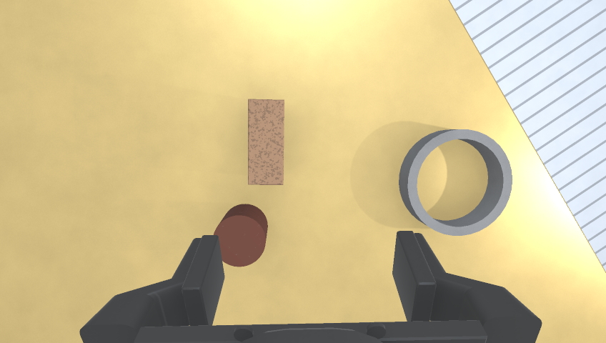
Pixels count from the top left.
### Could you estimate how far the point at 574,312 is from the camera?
36.2 cm

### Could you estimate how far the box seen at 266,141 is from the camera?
26.8 cm

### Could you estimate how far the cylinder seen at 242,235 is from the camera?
28.7 cm

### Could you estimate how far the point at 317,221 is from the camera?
33.8 cm

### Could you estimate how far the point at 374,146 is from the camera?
33.4 cm

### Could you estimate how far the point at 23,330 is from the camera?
33.2 cm

